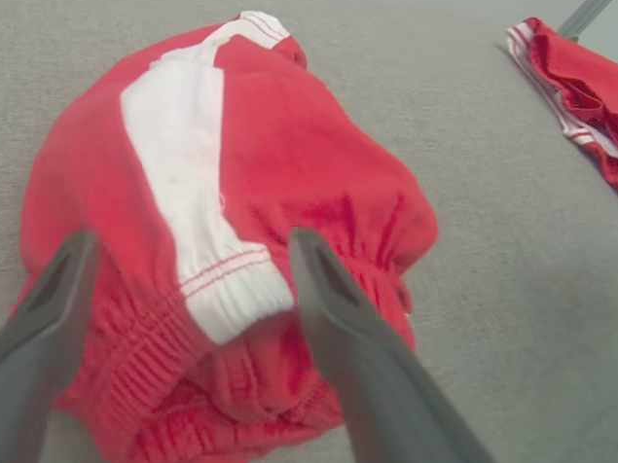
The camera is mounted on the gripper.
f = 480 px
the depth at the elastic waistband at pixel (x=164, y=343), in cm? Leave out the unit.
11.2
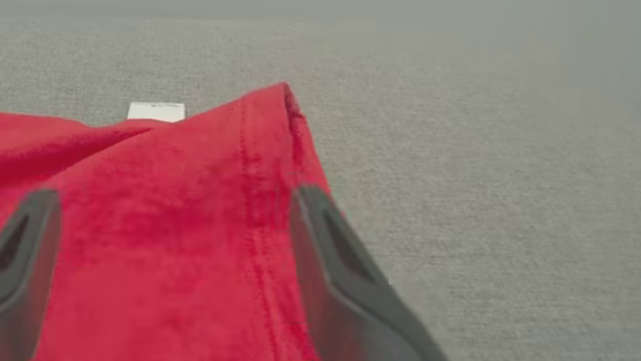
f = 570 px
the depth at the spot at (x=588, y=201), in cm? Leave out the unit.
26.9
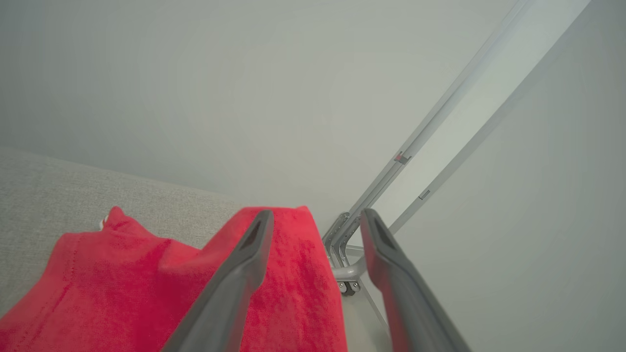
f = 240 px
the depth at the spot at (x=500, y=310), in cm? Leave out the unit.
49.4
